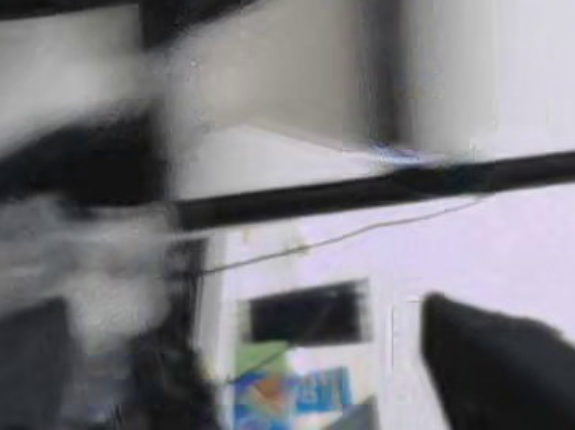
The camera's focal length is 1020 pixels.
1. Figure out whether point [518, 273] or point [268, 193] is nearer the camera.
Point [268, 193].
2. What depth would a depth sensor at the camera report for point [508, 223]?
Around 150 centimetres.
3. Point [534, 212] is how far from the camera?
150 centimetres or so.
